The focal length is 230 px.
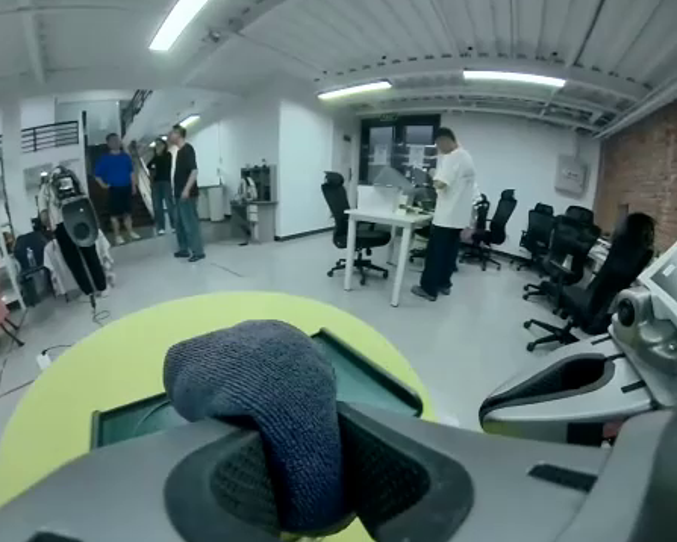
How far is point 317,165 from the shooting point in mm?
4336

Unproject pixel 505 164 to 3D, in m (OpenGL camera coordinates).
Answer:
(3.274, 2.111, -3.895)

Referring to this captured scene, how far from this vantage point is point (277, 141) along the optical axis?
11.522 ft

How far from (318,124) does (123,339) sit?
4.830m

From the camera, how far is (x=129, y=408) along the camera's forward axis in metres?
0.126

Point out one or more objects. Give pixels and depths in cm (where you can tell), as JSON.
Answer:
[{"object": "desk", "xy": [383, 217], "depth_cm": 184.7}, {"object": "dark blue knitted cloth", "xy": [268, 392]}]

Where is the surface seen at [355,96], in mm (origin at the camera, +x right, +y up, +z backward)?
(405, 3486, -4057)

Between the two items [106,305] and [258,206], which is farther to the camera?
[258,206]

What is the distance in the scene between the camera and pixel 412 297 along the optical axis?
2.229 metres

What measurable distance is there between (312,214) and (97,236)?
355.2 centimetres

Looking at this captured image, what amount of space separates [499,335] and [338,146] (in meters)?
4.612

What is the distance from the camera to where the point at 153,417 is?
128 millimetres

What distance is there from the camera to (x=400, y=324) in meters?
1.761

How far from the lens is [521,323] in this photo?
188.4 cm

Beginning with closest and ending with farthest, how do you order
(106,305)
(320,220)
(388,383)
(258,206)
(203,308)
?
(388,383) → (203,308) → (106,305) → (258,206) → (320,220)

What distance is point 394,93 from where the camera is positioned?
378.9 cm

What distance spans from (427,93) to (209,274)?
4649mm

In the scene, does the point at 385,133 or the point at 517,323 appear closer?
the point at 517,323
